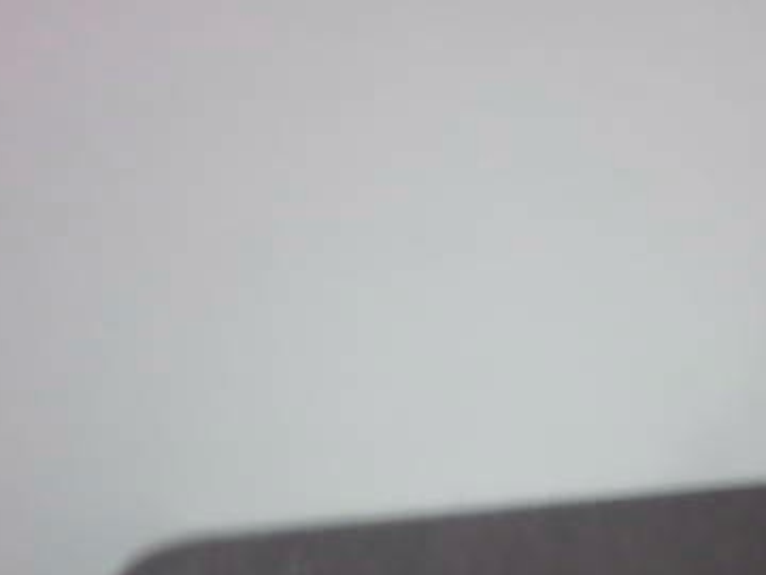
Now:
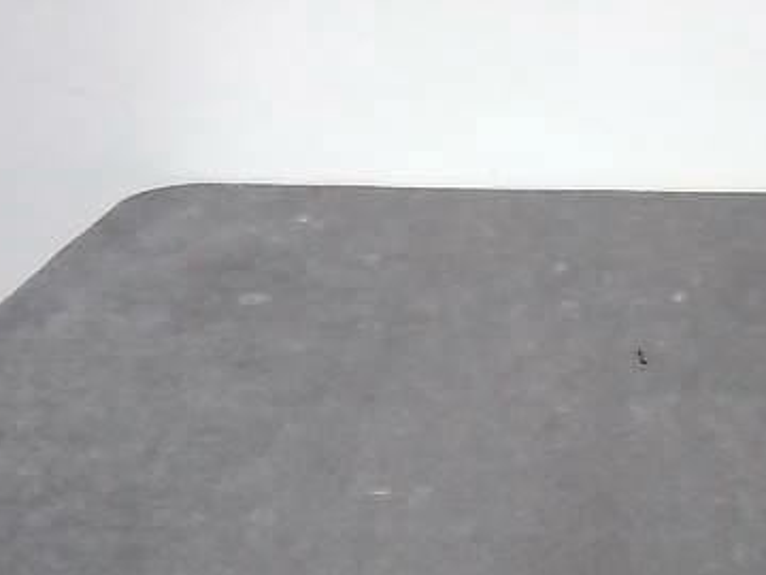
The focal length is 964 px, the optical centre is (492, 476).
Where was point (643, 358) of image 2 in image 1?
out of view
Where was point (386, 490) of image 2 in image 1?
out of view
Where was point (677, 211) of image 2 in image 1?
[628, 520]
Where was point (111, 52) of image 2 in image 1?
[111, 443]
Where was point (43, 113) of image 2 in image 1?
[51, 500]
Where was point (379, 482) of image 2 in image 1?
out of view
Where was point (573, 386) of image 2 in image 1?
out of view
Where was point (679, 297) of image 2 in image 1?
out of view
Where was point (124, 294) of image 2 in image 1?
out of view
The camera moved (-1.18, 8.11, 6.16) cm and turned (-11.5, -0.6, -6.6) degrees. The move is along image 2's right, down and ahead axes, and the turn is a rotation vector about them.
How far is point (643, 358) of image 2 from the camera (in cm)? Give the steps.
In image 1: out of view, so can't triangulate
Estimated depth ≈ 47.2 cm
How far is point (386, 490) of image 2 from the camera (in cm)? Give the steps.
In image 1: out of view, so can't triangulate
Estimated depth ≈ 37.3 cm
